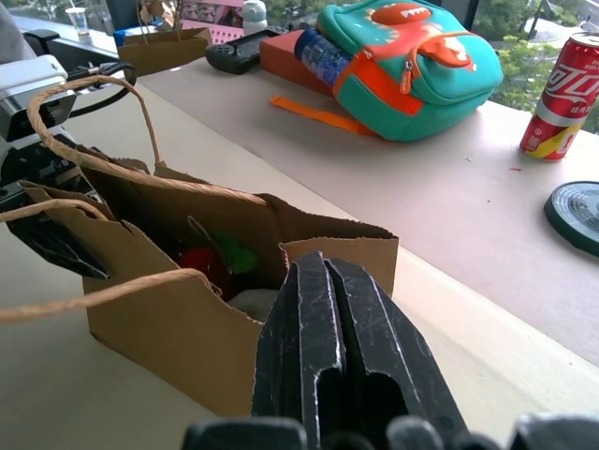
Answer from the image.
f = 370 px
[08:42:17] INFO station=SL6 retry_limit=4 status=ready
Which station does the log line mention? SL6
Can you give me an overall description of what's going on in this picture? A dark gripper points toward an open brown paper bag with rope-like handles, which holds a few items including something red and something green. The bag sits on a pale surface, with a colorful bag, a red drink can and a dark round object on the tabletop beyond. Greenery is visible through windows in the background.
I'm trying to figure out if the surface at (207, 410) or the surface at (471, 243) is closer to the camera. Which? The surface at (207, 410), by the look of it.
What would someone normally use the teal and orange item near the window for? Carrying belongings
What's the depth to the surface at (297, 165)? Depth: 18.3 in.
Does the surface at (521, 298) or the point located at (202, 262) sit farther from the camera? Looks like the surface at (521, 298).
